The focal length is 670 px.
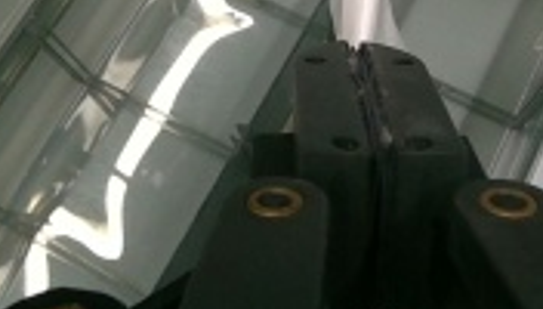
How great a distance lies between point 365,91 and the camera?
0.111 m

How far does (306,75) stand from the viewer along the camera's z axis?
0.369ft

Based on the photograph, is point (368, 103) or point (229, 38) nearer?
point (368, 103)

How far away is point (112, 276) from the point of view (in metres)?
0.197

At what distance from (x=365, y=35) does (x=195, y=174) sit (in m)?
0.083

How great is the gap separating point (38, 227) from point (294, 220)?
0.484 ft

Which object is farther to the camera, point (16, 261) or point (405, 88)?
point (16, 261)

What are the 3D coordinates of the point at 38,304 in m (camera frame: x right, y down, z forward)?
(-0.022, 0.014, 0.065)

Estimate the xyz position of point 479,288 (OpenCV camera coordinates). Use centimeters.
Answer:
(2.1, 1.4, 6.8)

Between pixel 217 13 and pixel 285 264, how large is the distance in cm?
15.9

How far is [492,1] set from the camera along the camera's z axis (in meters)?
0.208

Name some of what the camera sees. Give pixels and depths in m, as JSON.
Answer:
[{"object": "organizer box", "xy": [168, 41], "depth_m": 0.213}]

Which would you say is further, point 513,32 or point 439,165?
point 513,32

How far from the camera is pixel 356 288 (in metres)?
0.086

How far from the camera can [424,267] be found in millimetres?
84

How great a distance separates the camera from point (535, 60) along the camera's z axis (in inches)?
7.98

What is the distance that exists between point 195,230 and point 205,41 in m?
0.060

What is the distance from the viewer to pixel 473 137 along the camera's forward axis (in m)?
0.199
